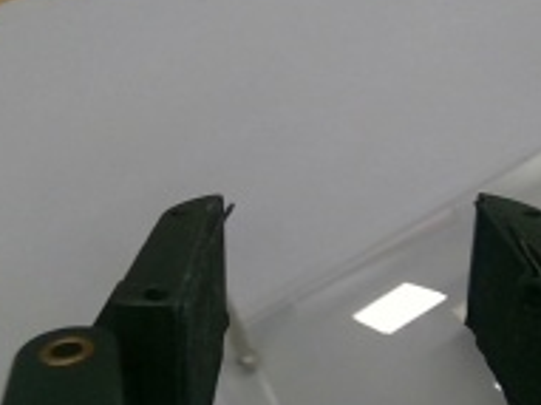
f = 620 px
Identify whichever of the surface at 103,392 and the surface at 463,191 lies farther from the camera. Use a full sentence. As for the surface at 103,392 and the surface at 463,191, the farther away is the surface at 463,191.
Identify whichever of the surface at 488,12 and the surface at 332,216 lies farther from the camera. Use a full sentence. As for the surface at 488,12 and the surface at 332,216, the farther away is the surface at 488,12.
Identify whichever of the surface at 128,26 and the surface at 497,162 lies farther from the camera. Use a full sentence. As for the surface at 128,26 and the surface at 497,162, the farther away is the surface at 128,26.
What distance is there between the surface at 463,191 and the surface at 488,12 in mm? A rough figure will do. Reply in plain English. Straight-line distance, the surface at 463,191 to the surface at 488,12: 114 mm.
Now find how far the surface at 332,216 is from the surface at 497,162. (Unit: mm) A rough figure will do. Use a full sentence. The estimated distance from the surface at 332,216 to the surface at 497,162 is 77 mm.
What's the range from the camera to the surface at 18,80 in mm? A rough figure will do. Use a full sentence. In camera coordinates, the surface at 18,80 has a depth of 306 mm.
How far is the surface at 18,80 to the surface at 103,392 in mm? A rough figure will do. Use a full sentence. The vector from the surface at 18,80 to the surface at 103,392 has a length of 275 mm.
